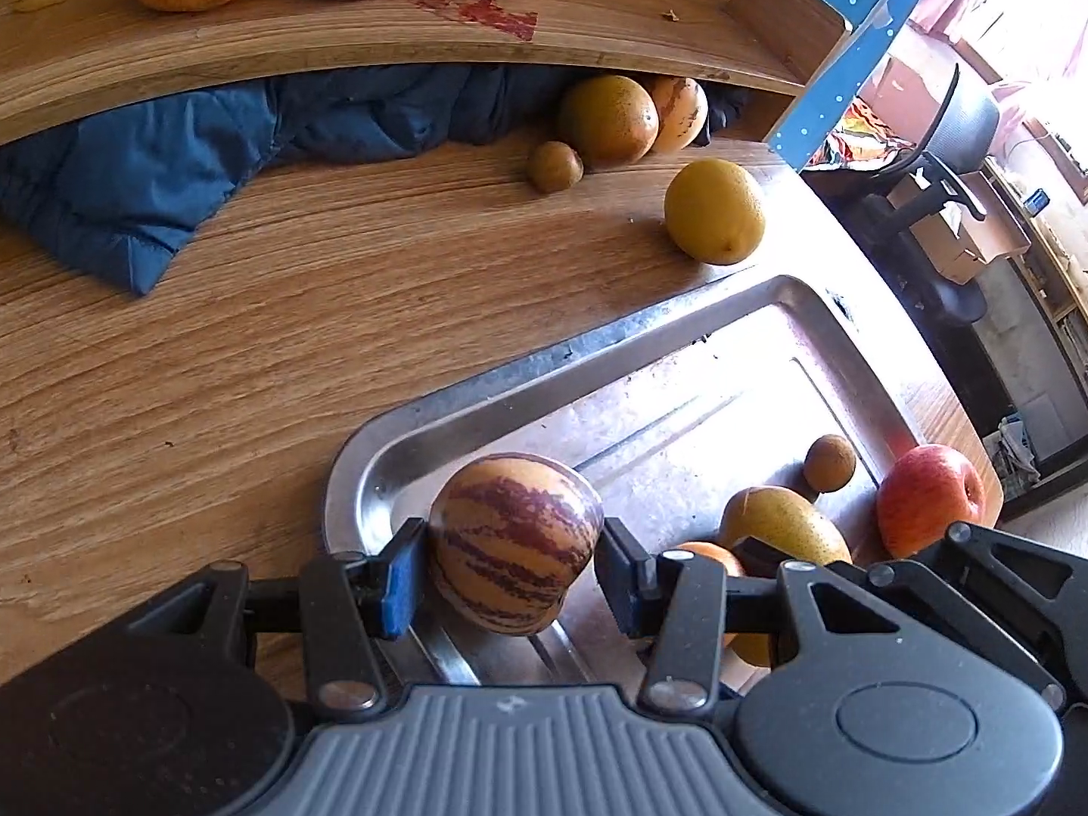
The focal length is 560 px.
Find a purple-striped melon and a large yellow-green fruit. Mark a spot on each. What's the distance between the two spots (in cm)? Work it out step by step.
Purple-striped melon: pixel (514, 522), depth: about 12.5 cm
Large yellow-green fruit: pixel (606, 116), depth: about 26.5 cm
Difference across the image: about 18.1 cm
Depth difference = 26.5 - 12.5 = 14.0 cm
Distance = sqrt(difference across the image^2 + depth difference^2) = sqrt(18.1^2 + 14.0^2) = 22.9 cm
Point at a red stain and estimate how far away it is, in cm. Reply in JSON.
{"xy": [484, 10], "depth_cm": 23.1}
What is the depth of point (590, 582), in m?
0.185
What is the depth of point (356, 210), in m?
0.232
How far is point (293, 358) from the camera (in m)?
0.190
